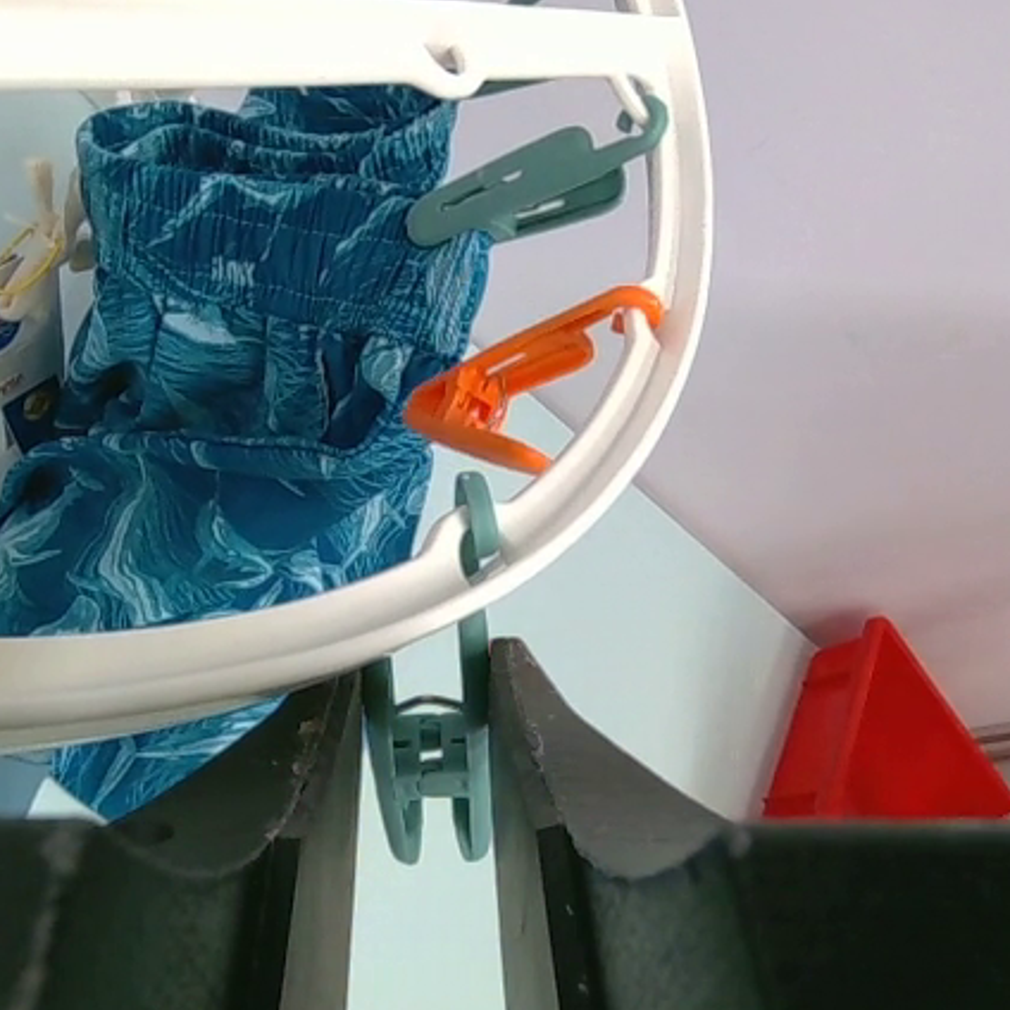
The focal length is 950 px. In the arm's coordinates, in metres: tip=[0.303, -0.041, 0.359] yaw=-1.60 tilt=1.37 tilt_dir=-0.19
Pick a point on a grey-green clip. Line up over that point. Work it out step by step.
Grey-green clip: at (432, 784)
Going straight down, the gripper lands at: (402, 664)
Error right in the picture: about 0.010 m
Error up in the picture: about -0.018 m
Picture right, in the arm's axes = (cos(yaw), sin(yaw)) = (cos(-1.60), sin(-1.60)) = (-0.029, -1.000)
Picture up, in the arm's axes = (-sin(yaw), cos(yaw)) = (1.000, -0.029)
Move = error right * picture right + error up * picture up = 0.010 * (-0.029, -1.000) + (-0.018) * (1.000, -0.029) = (-0.018, -0.009) m
Goal = tip + move = (0.303, -0.041) + (-0.018, -0.009) = (0.285, -0.050) m
Length of the move = sqrt((-0.018)^2 + (-0.009)^2) = 0.02012 m
Lined up before the move (within 0.02 m)? 0.02012 >= 0.02, so no
